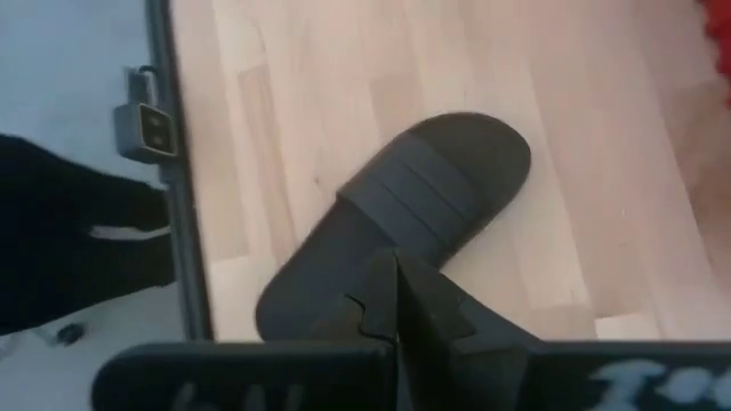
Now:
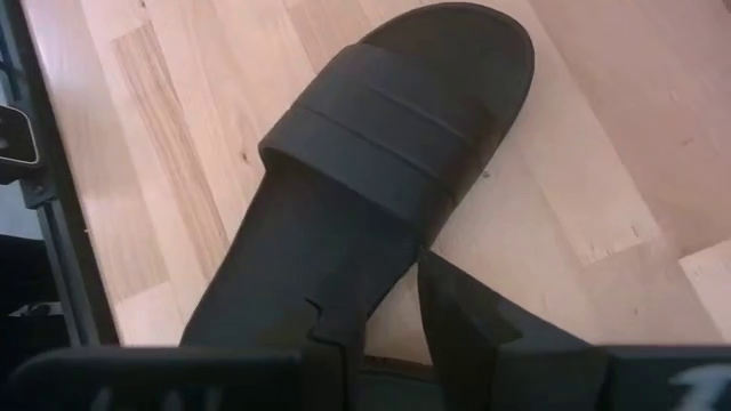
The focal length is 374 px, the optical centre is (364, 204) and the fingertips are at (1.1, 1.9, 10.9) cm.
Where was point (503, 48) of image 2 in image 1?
[509, 155]
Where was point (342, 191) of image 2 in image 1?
[383, 235]
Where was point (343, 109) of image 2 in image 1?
[394, 181]
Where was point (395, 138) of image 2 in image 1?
[425, 212]
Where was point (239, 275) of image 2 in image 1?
[305, 269]
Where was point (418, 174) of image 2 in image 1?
[434, 238]
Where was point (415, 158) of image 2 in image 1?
[435, 228]
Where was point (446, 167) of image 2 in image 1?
[452, 237]
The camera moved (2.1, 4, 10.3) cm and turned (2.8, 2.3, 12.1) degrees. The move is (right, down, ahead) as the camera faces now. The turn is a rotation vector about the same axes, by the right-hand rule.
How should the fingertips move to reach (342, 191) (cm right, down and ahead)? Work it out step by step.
Match in image 1: (383, 235)
Lens distortion: small
Corrected for the turn = (383, 235) rotated by (-2.8, -2.3, -12.1) degrees = (376, 250)
Disparity in y = 250 − 191 = 59 px
Pixels from centre = 250 − 204 = 46 px
Depth = (focal length × move down − pixels from centre × move ahead) / disparity = (374 × 4 − 46 × 10.3) / 59 = (1496 − 473.8) / 59 = 1022.2 / 59 = 17.3 cm
Right of the camera = (x − centre x) × depth / focal length = (342 − 364) × 17.3 / 374 = -1.0 cm
Down from the camera = (y − centre y) × depth / focal length = (191 − 204) × 17.3 / 374 = -0.6 cm
From the fingertips = (right, down, depth) − fingertips = (-1.0, -0.6, 17.3) − (1.1, 1.9, 10.9) = (-2.1, -2.5, 6.4) cm
Is that point where the fingertips would close? no
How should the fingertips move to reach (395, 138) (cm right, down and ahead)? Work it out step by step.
Match in image 1: (425, 212)
Lens distortion: small
Corrected for the turn = (425, 212) rotated by (-2.8, -2.3, -12.1) degrees = (412, 219)
Disparity in y = 219 − 138 = 81 px
Pixels from centre = 219 − 204 = 15 px
Depth = (focal length × move down − pixels from centre × move ahead) / disparity = (374 × 4 − 15 × 10.3) / 81 = (1496 − 154.5) / 81 = 1341.5 / 81 = 16.6 cm
Right of the camera = (x − centre x) × depth / focal length = (395 − 364) × 16.6 / 374 = 1.4 cm
Down from the camera = (y − centre y) × depth / focal length = (138 − 204) × 16.6 / 374 = -2.9 cm
From the fingertips = (right, down, depth) − fingertips = (1.4, -2.9, 16.6) − (1.1, 1.9, 10.9) = (0.3, -4.8, 5.7) cm
Is that point where the fingertips would close? no
